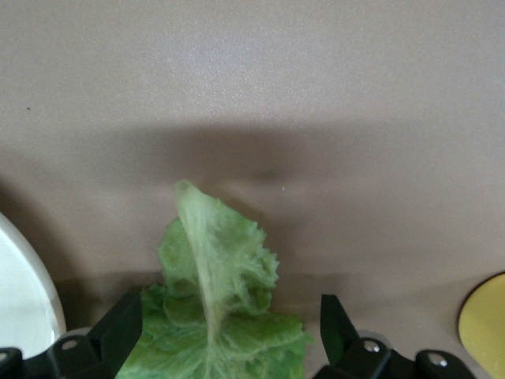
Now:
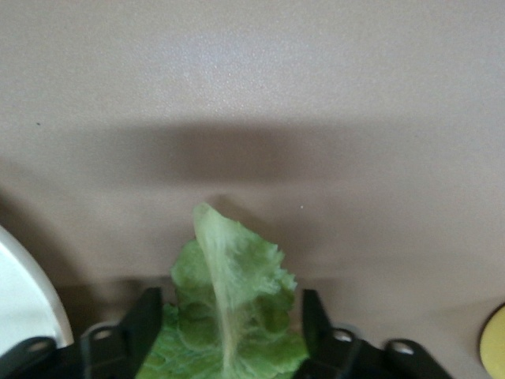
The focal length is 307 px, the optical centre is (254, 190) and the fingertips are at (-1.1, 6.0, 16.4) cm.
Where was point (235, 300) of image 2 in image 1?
[217, 276]
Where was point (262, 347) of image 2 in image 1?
[245, 324]
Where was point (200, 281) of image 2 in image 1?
[185, 259]
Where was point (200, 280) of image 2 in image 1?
[184, 258]
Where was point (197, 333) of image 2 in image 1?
[183, 311]
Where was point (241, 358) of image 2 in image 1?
[225, 333]
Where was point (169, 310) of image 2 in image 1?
[157, 290]
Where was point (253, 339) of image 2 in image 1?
[236, 315]
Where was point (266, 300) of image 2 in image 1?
[249, 278]
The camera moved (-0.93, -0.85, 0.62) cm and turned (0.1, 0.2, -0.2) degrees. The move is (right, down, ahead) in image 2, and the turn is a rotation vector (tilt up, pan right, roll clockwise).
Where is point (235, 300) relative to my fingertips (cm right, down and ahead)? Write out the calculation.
Same point in image 1: (217, 276)
Lens distortion: small
With the camera's turn undone = (217, 276) rotated by (-0.1, -0.2, 0.2) degrees = (216, 276)
Disparity in y = 276 - 300 = -24 px
Pixels from centre = 276 - 190 = 86 px
Depth = (focal length * move down - pixels from centre * move ahead) / disparity = (307 * (-0.85) - 86 * 0.62) / (-24) = (-260.95 - 53.32) / (-24) = -314.27 / (-24) = 13.1 cm
Right of the camera = (x - centre x) * depth / focal length = (235 - 254) * 13.1 / 307 = -0.8 cm
Down from the camera = (y - centre y) * depth / focal length = (300 - 190) * 13.1 / 307 = 4.7 cm
Offset = (right, down, depth) - fingertips = (-0.8, 4.7, 13.1) - (-1.1, 6.0, 16.4) = (0.3, -1.3, -3.3) cm
Between the fingers? maybe
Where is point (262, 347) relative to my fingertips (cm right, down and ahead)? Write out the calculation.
Same point in image 1: (245, 324)
Lens distortion: small
With the camera's turn undone = (245, 324) rotated by (-0.1, -0.2, 0.2) degrees = (243, 325)
Disparity in y = 325 - 347 = -22 px
Pixels from centre = 325 - 190 = 135 px
Depth = (focal length * move down - pixels from centre * move ahead) / disparity = (307 * (-0.85) - 135 * 0.62) / (-22) = (-260.95 - 83.7) / (-22) = -344.65 / (-22) = 15.7 cm
Right of the camera = (x - centre x) * depth / focal length = (262 - 254) * 15.7 / 307 = 0.4 cm
Down from the camera = (y - centre y) * depth / focal length = (347 - 190) * 15.7 / 307 = 8.0 cm
Offset = (right, down, depth) - fingertips = (0.4, 8.0, 15.7) - (-1.1, 6.0, 16.4) = (1.5, 2.0, -0.7) cm
Between the fingers? no
